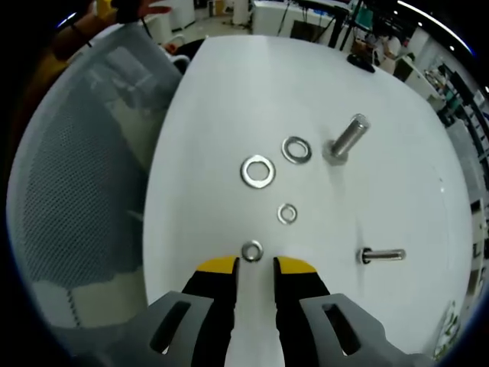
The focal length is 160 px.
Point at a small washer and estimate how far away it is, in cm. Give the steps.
Pixel: (252, 251)
Edges: (241, 251), (263, 251)
Span in pixels = 263 − 241 = 22 px
Real span ≈ 1.9 cm
Depth = focal length × real span ÷ span in pixels = 160 × 1.9 ÷ 22 = 13.8 cm
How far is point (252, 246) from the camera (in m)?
0.136
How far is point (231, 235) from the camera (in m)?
0.138
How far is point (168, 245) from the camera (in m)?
0.131
